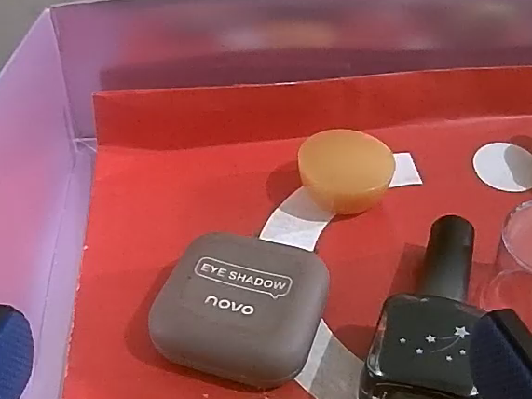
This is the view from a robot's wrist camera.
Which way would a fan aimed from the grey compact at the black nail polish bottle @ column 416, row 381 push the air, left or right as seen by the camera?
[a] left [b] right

b

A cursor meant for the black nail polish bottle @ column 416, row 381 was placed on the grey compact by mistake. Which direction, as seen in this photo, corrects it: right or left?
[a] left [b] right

b

